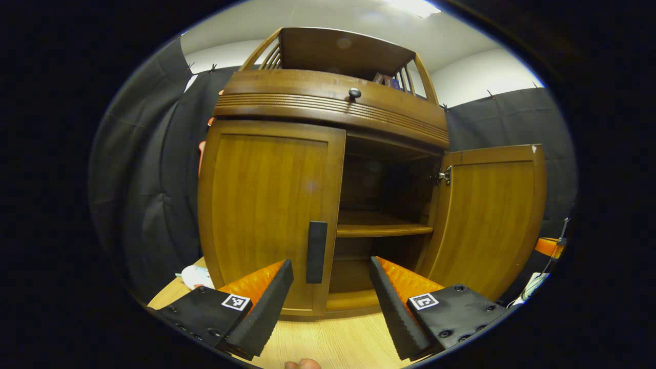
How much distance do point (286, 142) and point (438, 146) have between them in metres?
0.338

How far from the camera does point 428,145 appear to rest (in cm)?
31.3

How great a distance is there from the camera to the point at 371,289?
428 millimetres

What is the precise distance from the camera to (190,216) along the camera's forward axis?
0.673 m

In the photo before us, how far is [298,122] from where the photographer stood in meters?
0.274

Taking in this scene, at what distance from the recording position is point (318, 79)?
26.7 centimetres

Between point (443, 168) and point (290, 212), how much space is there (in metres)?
0.363

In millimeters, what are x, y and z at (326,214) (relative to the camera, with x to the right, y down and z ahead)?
(-2, 55, 290)

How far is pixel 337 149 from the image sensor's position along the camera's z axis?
11.23 inches

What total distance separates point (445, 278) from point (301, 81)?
0.579 m

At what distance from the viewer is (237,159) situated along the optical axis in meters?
0.254

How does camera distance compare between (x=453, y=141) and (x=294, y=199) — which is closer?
(x=294, y=199)

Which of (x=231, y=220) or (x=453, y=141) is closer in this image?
(x=231, y=220)

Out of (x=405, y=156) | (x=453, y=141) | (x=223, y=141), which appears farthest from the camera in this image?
(x=453, y=141)

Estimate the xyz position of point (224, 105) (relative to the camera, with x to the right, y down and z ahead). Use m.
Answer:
(-0.201, -0.180, 0.234)

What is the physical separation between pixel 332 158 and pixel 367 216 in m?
0.287

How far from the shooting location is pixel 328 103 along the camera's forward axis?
0.267 m

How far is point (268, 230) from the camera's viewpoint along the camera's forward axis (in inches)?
10.72

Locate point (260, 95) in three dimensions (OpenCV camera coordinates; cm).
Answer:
(-12.8, -20.0, 24.7)

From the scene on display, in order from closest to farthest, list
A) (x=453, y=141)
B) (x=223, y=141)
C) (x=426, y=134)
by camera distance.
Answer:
(x=223, y=141) → (x=426, y=134) → (x=453, y=141)

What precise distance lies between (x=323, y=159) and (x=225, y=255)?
29.0cm

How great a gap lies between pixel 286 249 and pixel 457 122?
1.254 meters
